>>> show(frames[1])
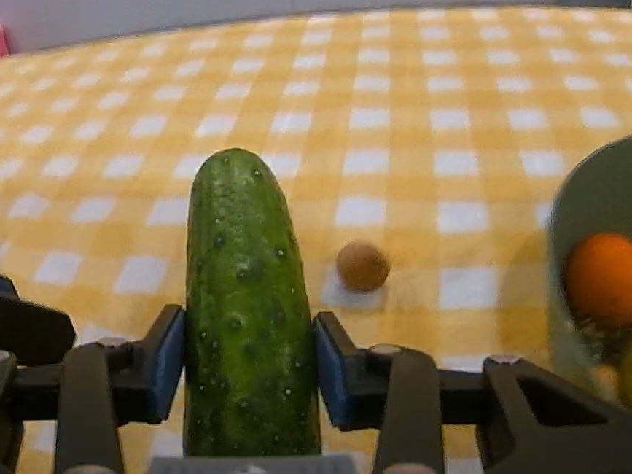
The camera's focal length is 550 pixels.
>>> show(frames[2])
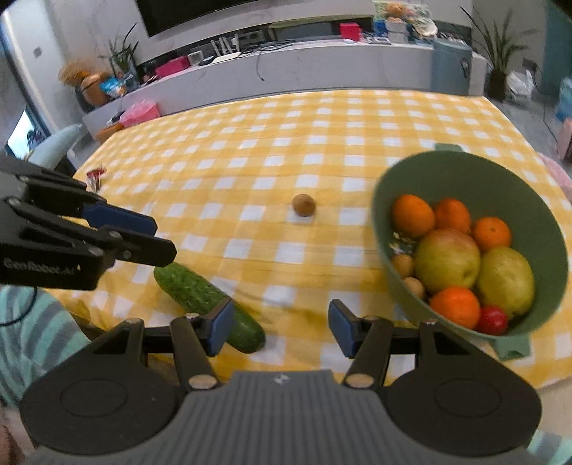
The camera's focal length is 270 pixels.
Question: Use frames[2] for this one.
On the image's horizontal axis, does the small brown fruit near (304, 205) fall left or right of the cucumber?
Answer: right

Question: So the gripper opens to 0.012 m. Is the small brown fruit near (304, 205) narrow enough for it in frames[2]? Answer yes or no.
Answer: No

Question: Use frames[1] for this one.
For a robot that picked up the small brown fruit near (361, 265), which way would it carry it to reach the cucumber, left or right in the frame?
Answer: left

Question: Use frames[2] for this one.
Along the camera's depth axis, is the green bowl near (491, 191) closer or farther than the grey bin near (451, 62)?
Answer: closer

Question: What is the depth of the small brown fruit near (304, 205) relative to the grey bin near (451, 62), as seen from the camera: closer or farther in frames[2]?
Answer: closer

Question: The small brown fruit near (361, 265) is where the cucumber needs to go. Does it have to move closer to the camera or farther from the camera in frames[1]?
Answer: farther

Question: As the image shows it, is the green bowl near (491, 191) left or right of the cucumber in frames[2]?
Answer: right

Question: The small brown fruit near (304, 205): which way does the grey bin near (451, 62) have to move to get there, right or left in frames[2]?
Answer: left

